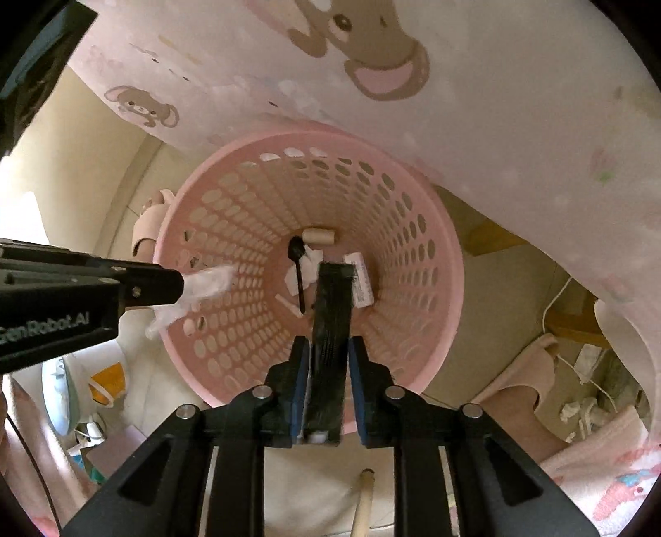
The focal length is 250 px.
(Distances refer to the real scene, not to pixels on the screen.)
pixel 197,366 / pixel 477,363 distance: 40.7 cm
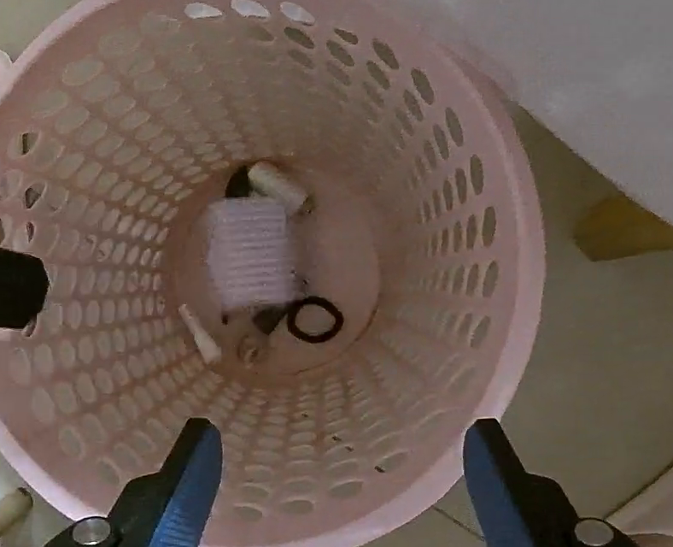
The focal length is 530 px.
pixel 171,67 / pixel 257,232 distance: 16.0 cm
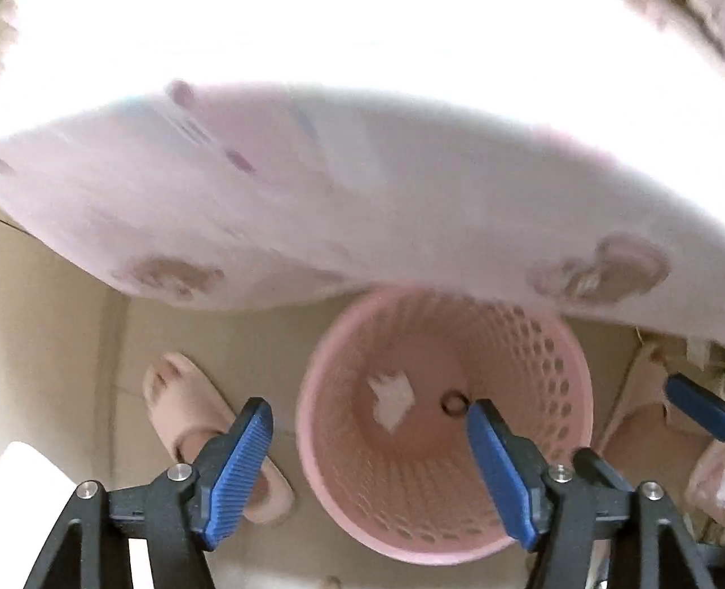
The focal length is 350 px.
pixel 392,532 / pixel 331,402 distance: 12.7 cm
